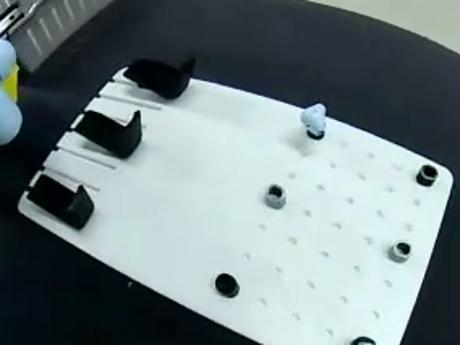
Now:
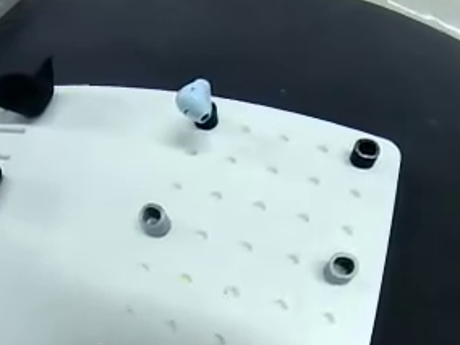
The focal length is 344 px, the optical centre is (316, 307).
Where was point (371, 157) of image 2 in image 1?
[431, 179]
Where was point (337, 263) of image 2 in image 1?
[398, 247]
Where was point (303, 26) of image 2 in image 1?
[390, 63]
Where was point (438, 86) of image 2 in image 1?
out of view
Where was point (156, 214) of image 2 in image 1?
[278, 193]
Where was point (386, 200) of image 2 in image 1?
[438, 210]
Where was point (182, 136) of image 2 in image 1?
[297, 141]
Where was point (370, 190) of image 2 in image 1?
[427, 202]
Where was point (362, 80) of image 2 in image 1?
[432, 116]
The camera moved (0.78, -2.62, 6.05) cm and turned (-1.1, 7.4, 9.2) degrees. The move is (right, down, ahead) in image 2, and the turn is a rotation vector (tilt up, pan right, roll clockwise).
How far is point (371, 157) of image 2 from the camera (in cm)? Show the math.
In image 1: (431, 179)
Lens distortion: too large to triangulate
Estimated depth: about 14.7 cm
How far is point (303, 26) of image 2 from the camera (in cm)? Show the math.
In image 1: (390, 63)
Lens distortion: too large to triangulate
Estimated depth: about 18.5 cm
